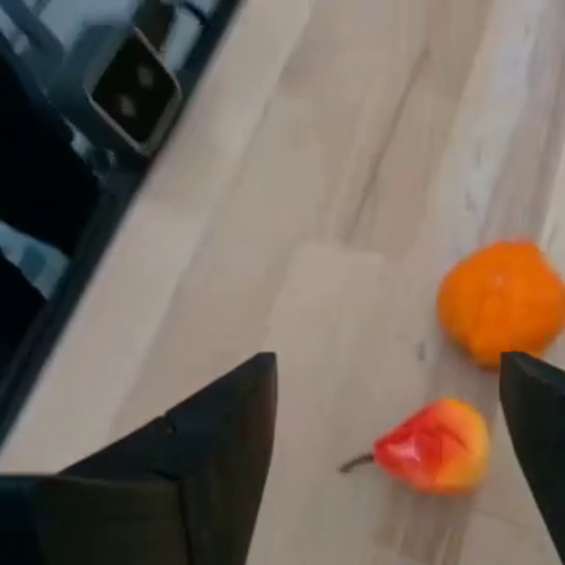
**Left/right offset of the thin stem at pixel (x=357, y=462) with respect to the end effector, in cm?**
0.4 cm left.

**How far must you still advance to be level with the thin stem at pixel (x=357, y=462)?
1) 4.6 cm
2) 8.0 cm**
1)

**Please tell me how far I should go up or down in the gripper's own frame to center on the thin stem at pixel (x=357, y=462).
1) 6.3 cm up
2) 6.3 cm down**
2)

